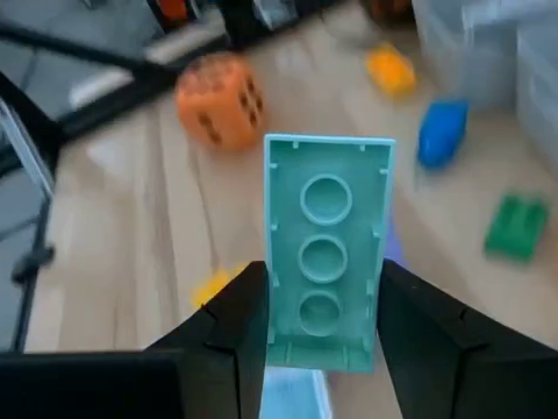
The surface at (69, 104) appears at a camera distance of 66.4 centimetres.
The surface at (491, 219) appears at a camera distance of 29.6 centimetres.
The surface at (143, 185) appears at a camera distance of 48.1 centimetres.
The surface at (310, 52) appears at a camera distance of 52.6 centimetres.
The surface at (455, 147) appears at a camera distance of 32.9 centimetres.
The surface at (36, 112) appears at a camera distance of 57.2 centimetres.
